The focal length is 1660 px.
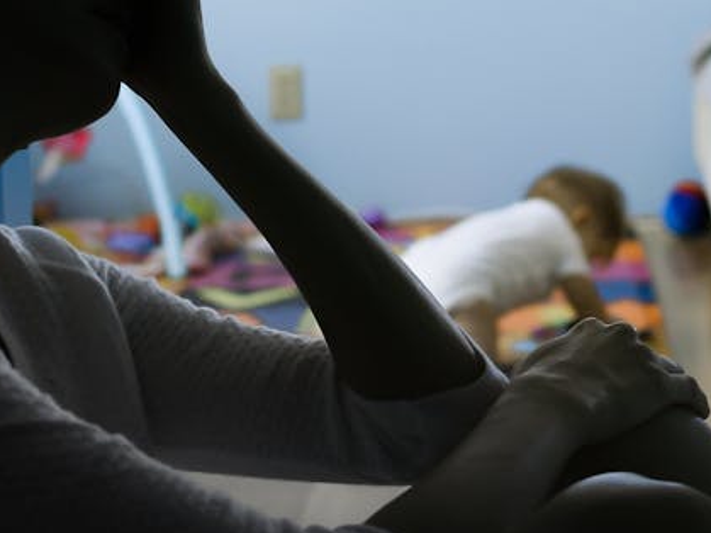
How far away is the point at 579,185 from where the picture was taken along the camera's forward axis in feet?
11.5

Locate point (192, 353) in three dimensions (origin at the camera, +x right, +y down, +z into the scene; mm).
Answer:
(-99, 53, 1016)

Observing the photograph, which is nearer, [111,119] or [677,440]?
[677,440]

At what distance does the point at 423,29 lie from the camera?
4069mm

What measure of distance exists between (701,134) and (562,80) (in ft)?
1.80

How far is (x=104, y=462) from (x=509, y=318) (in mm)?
2586

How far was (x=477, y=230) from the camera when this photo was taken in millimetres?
2894

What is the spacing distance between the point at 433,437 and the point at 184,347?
16 centimetres

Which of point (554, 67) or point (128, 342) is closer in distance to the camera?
point (128, 342)

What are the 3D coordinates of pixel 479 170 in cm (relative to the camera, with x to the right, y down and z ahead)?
(31, -24, 411)

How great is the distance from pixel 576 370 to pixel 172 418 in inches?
9.7

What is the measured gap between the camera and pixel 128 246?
3.77 m

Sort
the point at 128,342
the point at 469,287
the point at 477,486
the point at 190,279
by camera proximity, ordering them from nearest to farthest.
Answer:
the point at 477,486
the point at 128,342
the point at 469,287
the point at 190,279

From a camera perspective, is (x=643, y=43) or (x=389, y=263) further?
(x=643, y=43)

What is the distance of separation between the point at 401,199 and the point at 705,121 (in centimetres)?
89

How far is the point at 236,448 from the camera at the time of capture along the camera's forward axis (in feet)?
3.39

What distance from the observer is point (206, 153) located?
95 centimetres

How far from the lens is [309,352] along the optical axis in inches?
40.2

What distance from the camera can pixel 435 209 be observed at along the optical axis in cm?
413

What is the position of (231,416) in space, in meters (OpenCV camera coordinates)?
(-0.08, 0.09, 1.02)

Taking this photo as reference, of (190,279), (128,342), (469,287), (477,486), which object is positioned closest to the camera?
(477,486)

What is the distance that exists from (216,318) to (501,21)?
3.11m

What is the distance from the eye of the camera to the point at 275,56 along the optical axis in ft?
13.3
